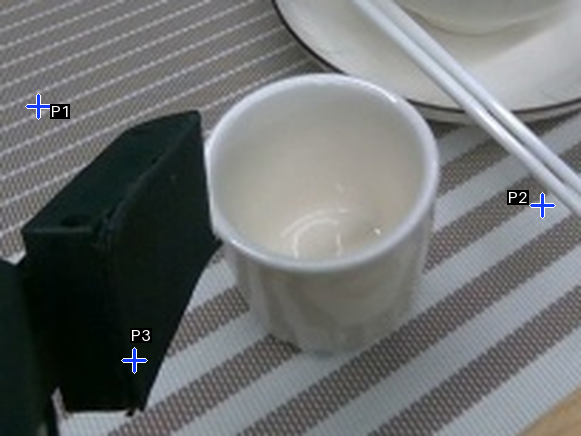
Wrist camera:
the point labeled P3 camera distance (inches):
3.2
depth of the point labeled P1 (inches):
11.1
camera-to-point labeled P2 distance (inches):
8.9
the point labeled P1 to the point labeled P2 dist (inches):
8.6
